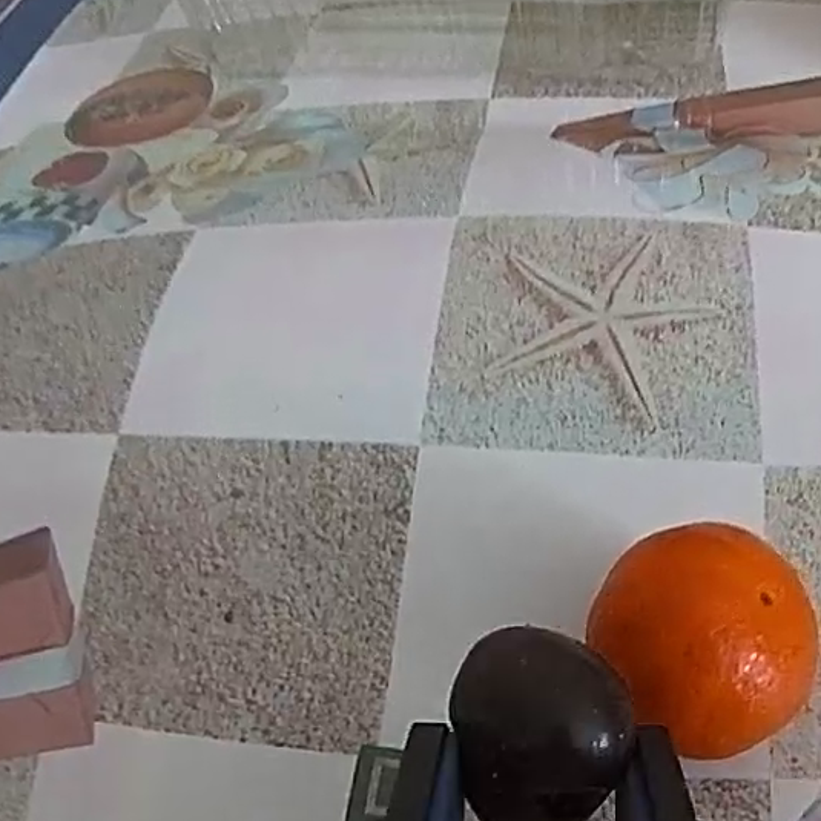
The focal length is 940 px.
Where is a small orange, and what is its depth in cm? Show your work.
Location: (703, 616)
Opposite edges: (645, 537), (774, 733)
Size in the image = sqrt((774 - 645)**2 + (733 - 537)**2) = 235 px
Physical size ~ 3.6 cm
Depth = focal length * physical size / size in the image = 940 * 3.6 / 235 = 14.4 cm
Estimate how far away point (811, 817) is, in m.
0.145
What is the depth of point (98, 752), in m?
0.159
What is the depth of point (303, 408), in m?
0.191
